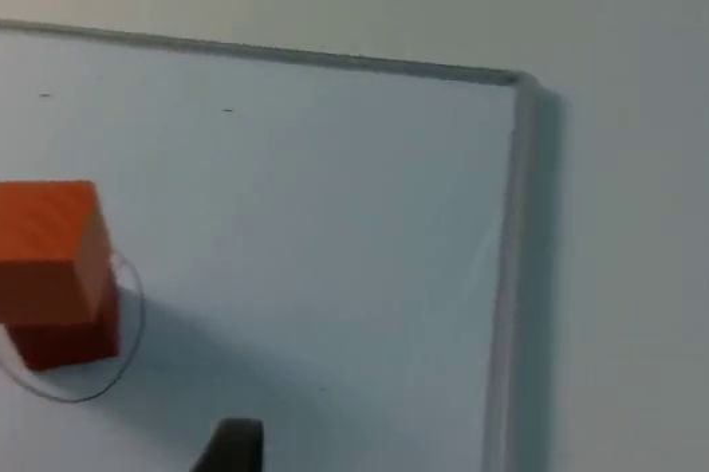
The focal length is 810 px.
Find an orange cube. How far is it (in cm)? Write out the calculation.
Pixel: (39, 251)
Endpoints: (38, 181), (38, 325)
Size in pixels = 325 - 181 = 144 px
True size ≈ 7.0 cm
Depth = focal length × true size / size in pixels = 810 × 7.0 / 144 = 39.4 cm
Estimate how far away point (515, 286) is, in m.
0.473
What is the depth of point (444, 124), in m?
0.569
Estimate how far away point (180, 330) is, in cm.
46.0
